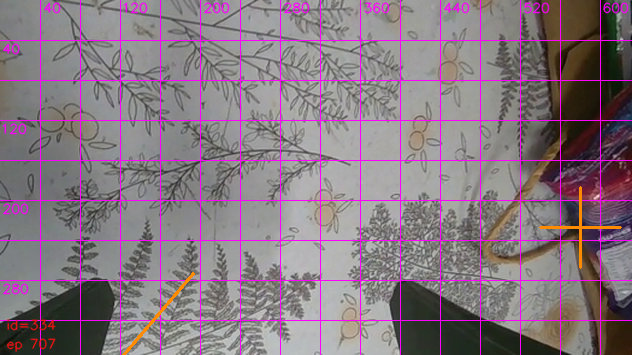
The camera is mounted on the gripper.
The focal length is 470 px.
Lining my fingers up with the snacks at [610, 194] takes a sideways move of 0.19 m to the right.
